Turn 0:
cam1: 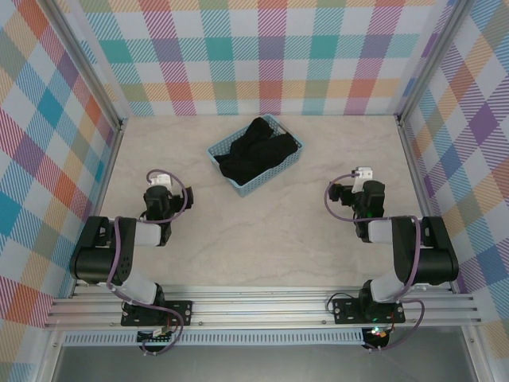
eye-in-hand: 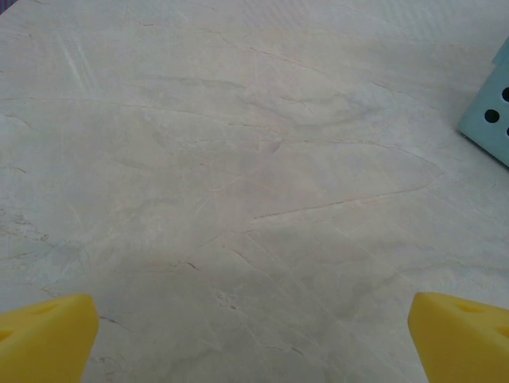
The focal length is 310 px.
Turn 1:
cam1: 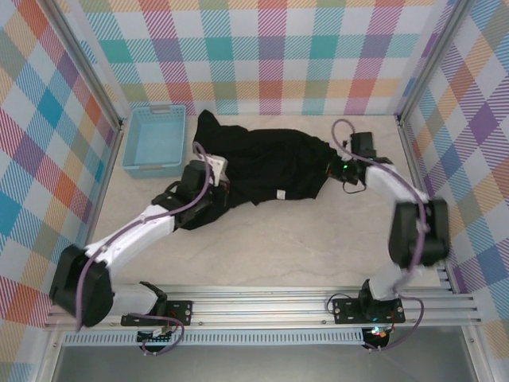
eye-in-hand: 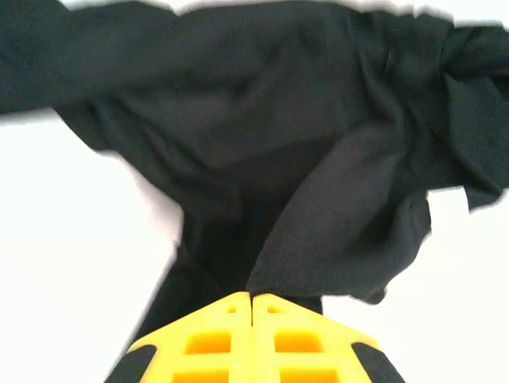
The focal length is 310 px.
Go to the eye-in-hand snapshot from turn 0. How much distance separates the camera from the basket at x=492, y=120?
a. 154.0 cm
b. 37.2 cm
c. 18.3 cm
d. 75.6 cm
c
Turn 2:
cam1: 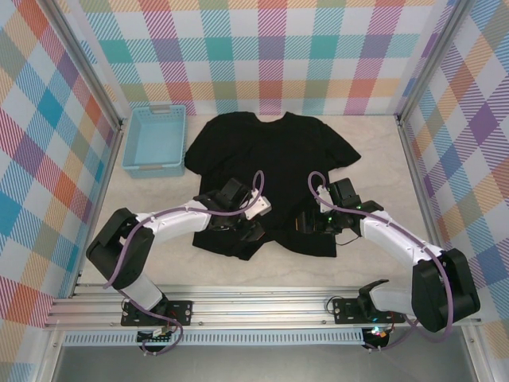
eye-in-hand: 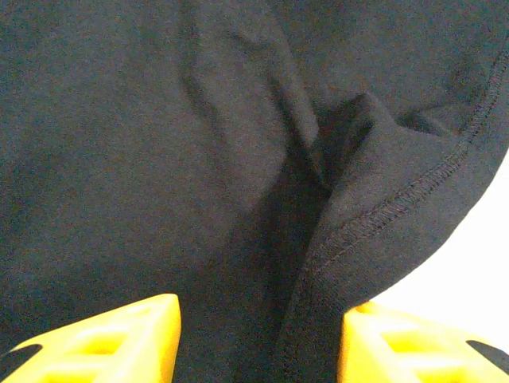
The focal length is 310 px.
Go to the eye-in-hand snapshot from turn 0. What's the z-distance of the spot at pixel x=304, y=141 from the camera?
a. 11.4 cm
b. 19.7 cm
b
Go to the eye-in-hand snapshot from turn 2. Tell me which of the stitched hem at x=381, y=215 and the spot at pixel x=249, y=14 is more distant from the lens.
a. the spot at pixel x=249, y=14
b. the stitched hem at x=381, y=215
a
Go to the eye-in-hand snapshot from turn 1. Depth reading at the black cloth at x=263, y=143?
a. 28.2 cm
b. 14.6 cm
a
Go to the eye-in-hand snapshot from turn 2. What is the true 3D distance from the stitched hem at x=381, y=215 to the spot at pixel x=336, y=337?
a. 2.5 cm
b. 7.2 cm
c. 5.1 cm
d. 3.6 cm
d
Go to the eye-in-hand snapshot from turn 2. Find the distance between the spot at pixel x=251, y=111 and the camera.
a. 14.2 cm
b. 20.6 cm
a
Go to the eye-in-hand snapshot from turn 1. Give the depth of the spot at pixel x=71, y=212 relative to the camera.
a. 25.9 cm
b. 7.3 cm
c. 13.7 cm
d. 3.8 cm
a
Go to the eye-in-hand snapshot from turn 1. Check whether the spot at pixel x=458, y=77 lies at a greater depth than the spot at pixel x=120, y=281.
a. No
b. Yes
b
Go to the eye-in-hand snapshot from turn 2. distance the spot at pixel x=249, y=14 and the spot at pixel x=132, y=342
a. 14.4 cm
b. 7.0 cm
a
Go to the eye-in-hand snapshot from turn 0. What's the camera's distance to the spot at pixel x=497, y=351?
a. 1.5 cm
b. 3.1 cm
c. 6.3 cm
c
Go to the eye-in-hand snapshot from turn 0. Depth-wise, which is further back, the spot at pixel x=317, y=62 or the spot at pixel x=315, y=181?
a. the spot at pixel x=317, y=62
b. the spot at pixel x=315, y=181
a
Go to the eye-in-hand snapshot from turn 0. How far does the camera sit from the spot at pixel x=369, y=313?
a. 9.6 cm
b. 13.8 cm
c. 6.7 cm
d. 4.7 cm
b
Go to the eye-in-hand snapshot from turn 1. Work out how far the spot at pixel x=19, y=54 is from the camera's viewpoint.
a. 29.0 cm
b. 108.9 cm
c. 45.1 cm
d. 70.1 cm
a
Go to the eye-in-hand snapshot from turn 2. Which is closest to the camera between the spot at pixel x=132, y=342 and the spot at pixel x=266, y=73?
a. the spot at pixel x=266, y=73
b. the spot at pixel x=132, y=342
b
